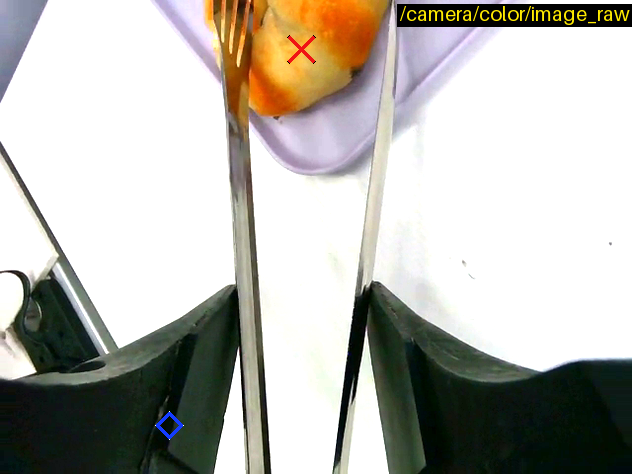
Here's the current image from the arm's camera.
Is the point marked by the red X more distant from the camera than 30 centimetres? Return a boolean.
False
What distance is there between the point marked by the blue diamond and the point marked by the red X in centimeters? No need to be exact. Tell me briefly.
approx 15 centimetres
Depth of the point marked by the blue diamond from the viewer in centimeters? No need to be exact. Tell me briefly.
8 centimetres, roughly.
